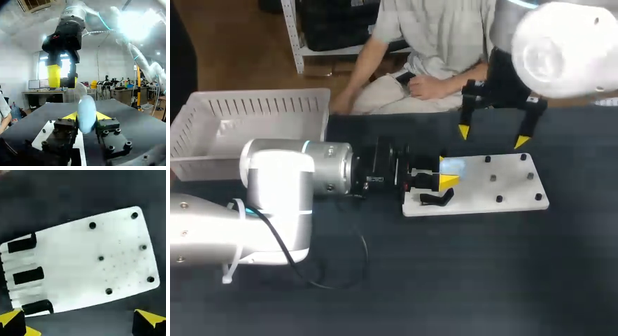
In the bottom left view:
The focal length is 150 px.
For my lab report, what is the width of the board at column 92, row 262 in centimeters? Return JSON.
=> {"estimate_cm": 16.1}
